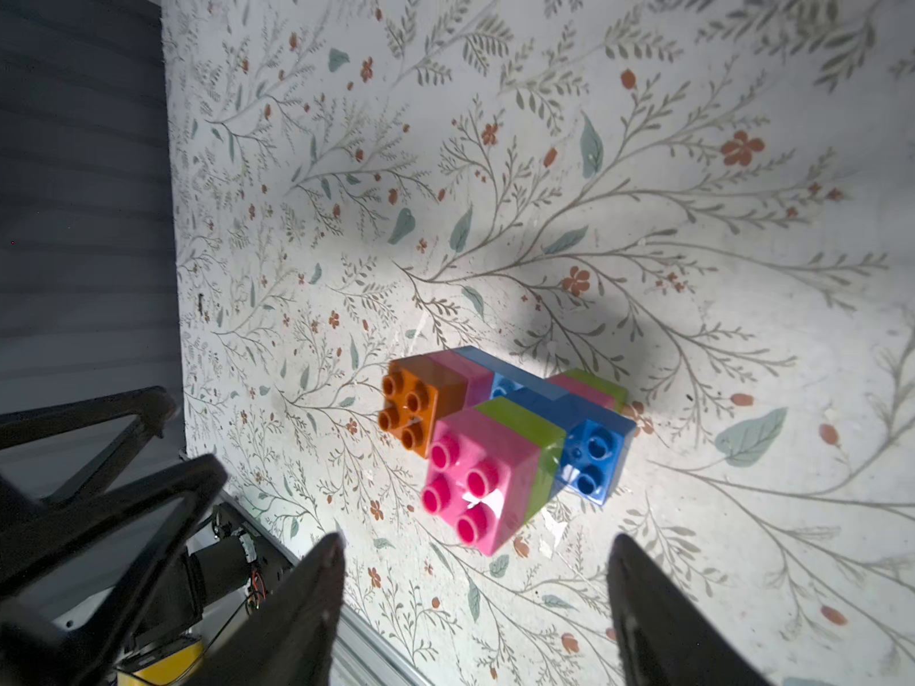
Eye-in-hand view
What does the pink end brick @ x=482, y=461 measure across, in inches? I'd say 1.4 in.
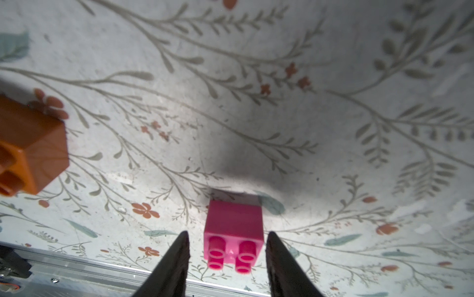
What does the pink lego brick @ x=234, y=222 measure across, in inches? I'd say 1.2 in.
